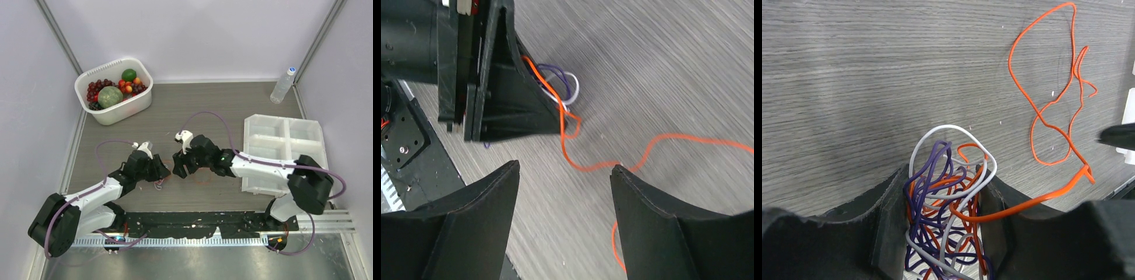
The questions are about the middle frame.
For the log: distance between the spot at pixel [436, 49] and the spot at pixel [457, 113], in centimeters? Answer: 4.2cm
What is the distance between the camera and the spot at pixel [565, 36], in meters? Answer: 0.246m
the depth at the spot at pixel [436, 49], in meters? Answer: 0.132m
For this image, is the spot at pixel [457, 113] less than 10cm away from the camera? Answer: No
